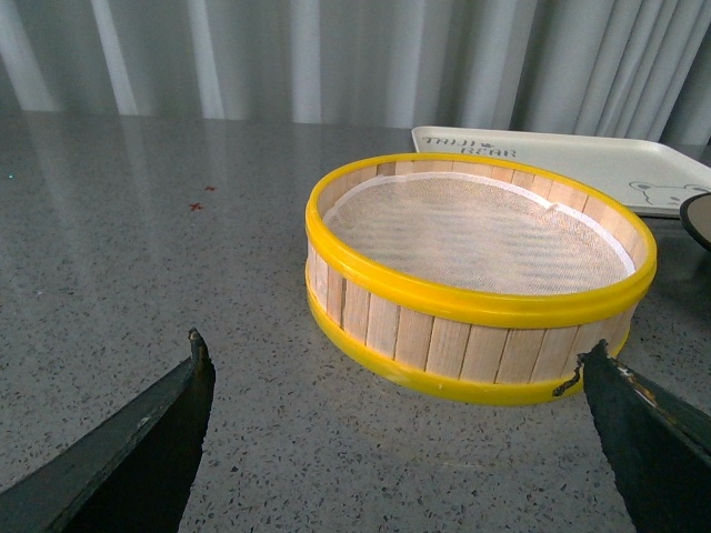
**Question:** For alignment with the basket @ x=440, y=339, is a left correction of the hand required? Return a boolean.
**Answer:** false

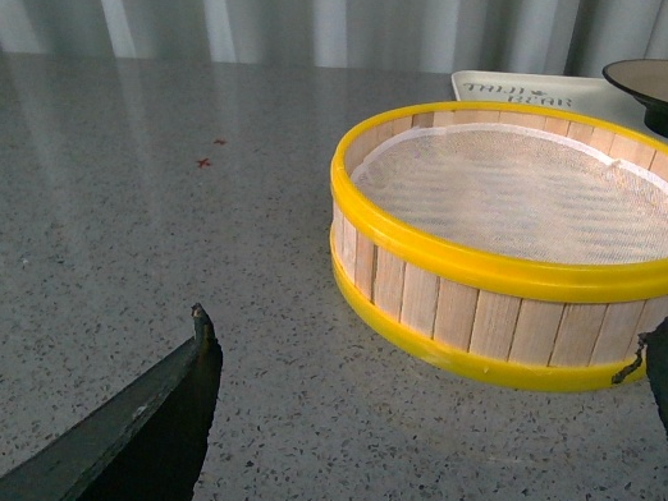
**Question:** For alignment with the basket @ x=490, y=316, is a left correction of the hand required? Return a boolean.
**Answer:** false

